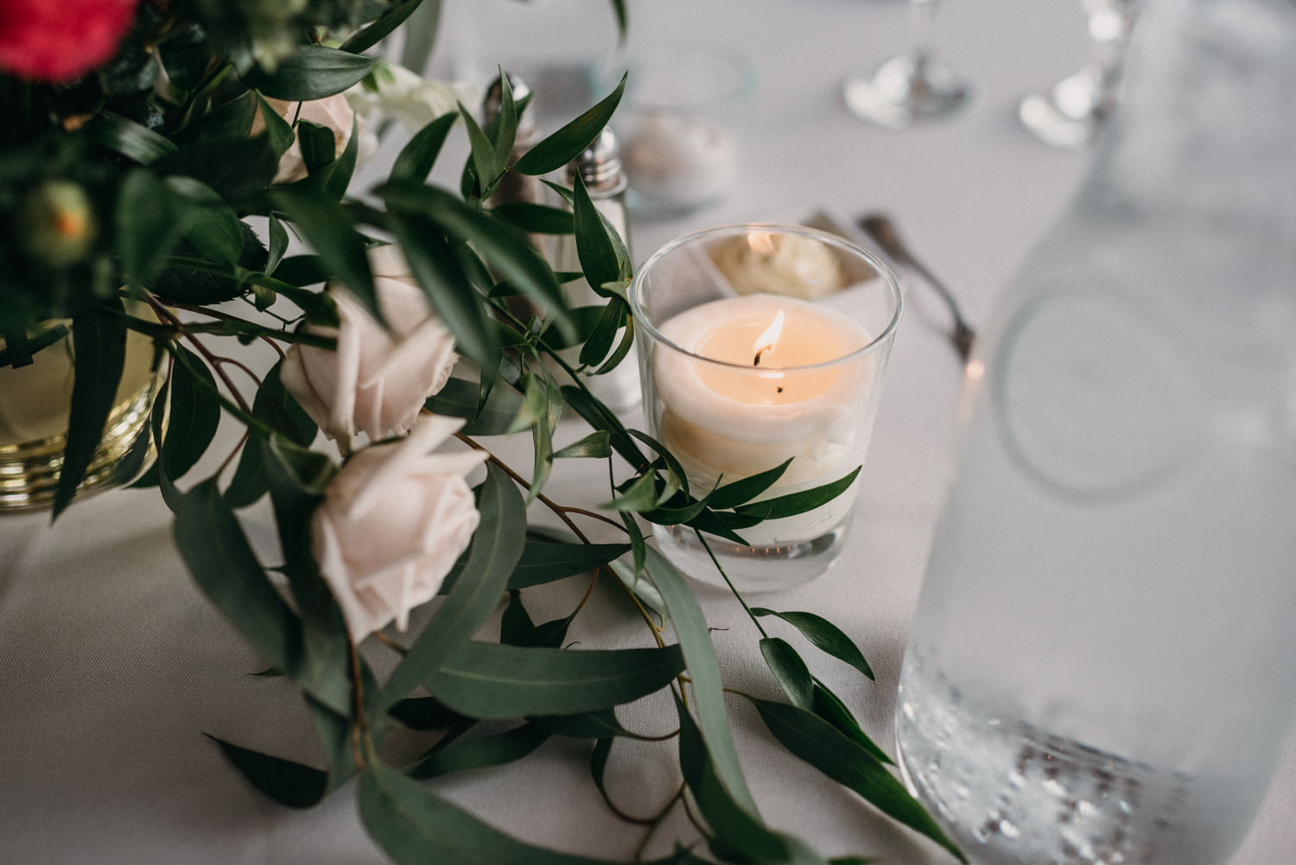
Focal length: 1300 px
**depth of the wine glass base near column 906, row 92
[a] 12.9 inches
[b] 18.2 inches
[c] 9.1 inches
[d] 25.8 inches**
d

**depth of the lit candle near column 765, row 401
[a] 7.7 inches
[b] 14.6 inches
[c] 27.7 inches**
b

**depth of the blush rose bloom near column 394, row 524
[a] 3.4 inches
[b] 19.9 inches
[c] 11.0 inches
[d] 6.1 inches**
c

